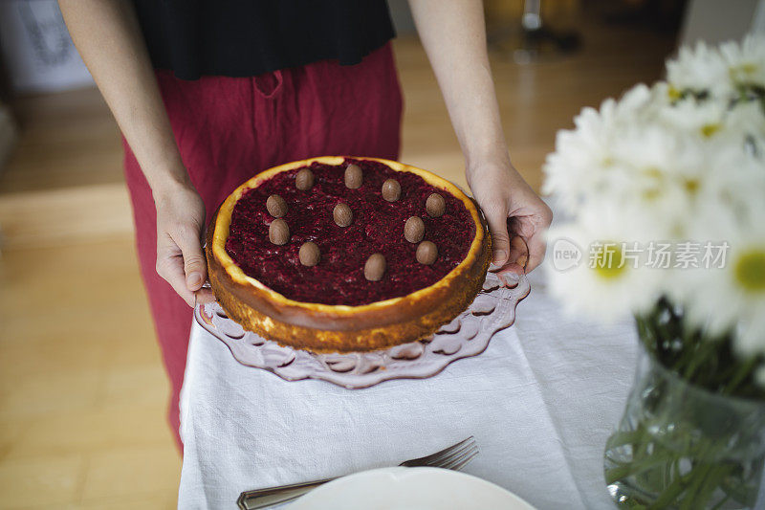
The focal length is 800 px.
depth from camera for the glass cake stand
Approx. 0.740 m.
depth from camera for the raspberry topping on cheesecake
Approx. 0.831 m.
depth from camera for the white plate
Approx. 0.624 m.
